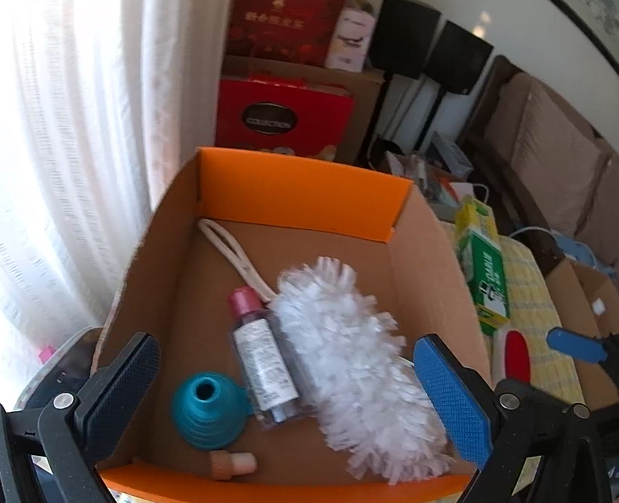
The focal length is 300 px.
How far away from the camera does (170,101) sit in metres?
0.255

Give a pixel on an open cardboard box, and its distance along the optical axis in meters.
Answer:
(298, 198), 0.327 meters

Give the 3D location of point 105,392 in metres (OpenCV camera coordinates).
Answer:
(-0.055, 0.039, 0.063)

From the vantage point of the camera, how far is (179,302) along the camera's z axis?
0.263 meters

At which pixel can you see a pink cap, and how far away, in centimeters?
(246, 301), 25.1 centimeters

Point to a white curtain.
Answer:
(67,129)

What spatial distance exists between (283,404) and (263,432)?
41 millimetres

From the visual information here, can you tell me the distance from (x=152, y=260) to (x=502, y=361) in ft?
1.211

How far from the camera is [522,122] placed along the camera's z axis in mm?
810

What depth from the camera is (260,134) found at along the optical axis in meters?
0.608

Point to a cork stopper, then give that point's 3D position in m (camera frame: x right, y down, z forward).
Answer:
[232, 464], at (-0.051, 0.150, 0.170)

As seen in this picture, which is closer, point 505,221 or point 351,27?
point 351,27

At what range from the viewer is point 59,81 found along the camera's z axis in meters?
0.170

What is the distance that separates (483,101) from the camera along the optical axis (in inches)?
36.73

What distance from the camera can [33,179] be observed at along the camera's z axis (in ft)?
0.699

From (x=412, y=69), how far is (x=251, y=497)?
0.914m

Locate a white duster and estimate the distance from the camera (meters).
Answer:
(353, 366), 0.198 meters

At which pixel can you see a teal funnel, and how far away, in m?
(205, 410), 0.165 m

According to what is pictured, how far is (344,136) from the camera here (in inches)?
28.88

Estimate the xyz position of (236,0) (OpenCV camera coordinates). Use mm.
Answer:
(-131, -497, 436)

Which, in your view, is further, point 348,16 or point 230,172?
point 348,16

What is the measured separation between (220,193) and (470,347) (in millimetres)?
285

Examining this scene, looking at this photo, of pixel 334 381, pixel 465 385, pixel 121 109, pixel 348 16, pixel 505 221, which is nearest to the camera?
pixel 465 385
